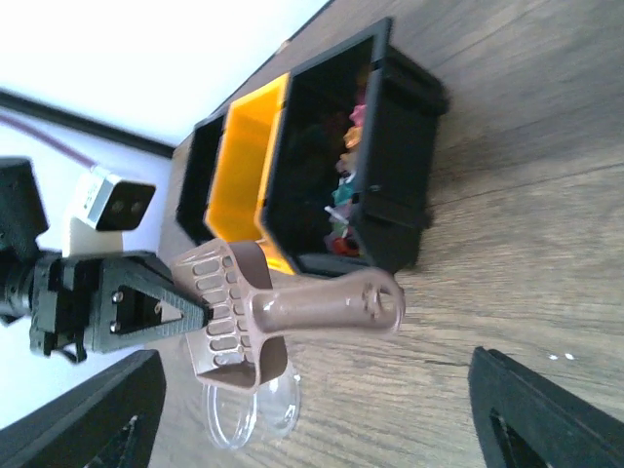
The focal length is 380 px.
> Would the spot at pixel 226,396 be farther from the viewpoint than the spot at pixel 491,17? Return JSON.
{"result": true}
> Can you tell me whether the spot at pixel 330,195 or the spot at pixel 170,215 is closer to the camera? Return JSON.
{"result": "spot at pixel 330,195"}
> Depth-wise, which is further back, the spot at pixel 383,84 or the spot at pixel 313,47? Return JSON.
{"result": "spot at pixel 313,47"}
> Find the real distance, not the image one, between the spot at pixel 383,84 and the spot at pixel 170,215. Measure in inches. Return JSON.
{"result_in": 26.6}
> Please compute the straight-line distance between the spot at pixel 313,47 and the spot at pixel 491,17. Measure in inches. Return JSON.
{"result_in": 9.8}
